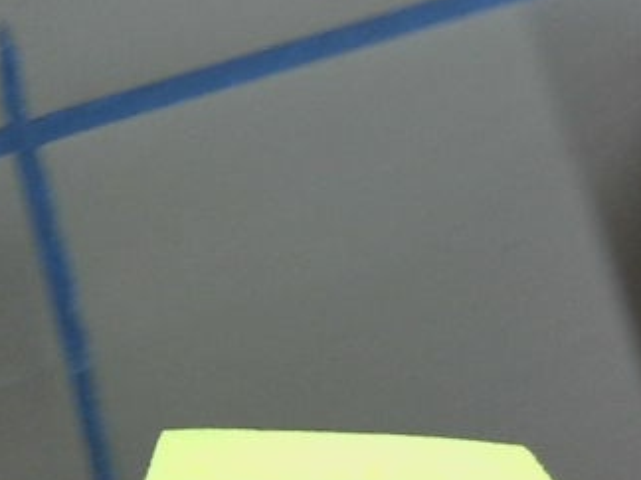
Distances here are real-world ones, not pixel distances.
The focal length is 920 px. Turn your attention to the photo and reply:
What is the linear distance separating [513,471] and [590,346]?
187 millimetres

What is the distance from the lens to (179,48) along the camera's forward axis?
30.4 centimetres

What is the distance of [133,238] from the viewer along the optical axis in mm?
301

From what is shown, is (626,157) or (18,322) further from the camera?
(626,157)

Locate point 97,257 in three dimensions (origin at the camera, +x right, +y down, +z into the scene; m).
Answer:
(-0.073, 0.006, 0.299)

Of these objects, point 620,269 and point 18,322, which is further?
point 620,269

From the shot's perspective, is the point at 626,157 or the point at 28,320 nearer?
the point at 28,320

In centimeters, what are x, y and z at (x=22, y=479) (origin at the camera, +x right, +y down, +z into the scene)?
(-9.4, 7.5, 29.4)

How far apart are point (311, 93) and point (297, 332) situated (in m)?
0.080

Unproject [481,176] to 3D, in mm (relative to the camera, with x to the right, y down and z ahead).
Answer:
(54, -22, 313)

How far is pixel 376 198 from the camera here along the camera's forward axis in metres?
0.309

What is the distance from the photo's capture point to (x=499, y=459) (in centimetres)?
14.2

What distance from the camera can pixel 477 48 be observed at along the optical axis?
12.37 inches

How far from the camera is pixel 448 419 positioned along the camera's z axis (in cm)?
30.9

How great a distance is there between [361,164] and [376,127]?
14 millimetres

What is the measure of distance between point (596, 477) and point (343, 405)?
0.284 ft

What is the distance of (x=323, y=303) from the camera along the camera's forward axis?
1.005ft

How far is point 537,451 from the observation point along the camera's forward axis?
311 mm

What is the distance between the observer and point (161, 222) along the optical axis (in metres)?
0.302

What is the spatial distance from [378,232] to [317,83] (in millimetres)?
54

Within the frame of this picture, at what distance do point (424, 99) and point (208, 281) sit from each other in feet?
0.312
